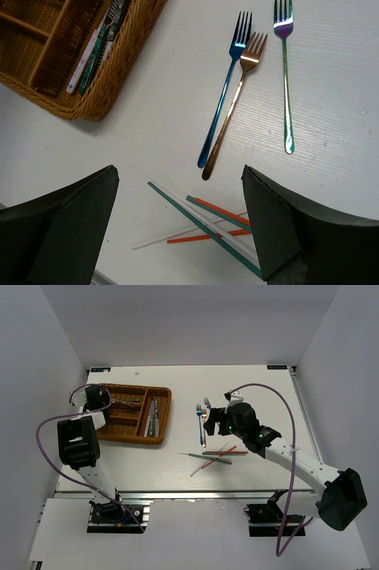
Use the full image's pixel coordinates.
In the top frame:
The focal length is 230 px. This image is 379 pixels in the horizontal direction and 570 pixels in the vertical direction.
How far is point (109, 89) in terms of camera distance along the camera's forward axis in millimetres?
344

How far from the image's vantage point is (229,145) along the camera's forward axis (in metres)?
0.308

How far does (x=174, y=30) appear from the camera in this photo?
355mm

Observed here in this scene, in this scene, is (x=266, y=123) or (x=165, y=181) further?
(x=165, y=181)

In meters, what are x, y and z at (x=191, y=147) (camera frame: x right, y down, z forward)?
(0.003, 0.002, 0.324)

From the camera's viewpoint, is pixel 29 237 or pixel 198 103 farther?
pixel 198 103

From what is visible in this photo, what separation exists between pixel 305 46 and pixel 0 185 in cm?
56.5

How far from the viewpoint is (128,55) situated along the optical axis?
1.130ft

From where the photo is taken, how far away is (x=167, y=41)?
0.357 meters

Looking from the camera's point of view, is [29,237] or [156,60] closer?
[29,237]

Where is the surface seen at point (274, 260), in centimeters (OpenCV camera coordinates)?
(3.5, 4.7, 9.5)

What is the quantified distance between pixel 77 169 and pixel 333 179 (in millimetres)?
370

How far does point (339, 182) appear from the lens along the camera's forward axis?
0.262 metres

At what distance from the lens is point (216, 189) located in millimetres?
306

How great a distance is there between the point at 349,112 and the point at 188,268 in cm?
27.7

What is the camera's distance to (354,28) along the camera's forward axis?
0.276 metres

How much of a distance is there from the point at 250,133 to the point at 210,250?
0.159 metres
